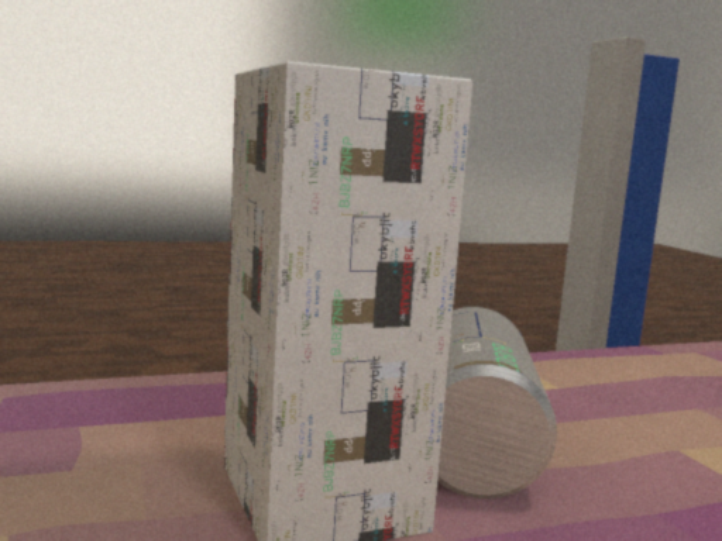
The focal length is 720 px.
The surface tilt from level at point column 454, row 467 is 90 degrees.
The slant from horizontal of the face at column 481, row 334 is 2 degrees.
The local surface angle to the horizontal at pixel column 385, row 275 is 90 degrees.
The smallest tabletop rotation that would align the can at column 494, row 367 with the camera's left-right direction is 84 degrees.
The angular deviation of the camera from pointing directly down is 79 degrees.
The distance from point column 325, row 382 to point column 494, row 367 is 9 cm.
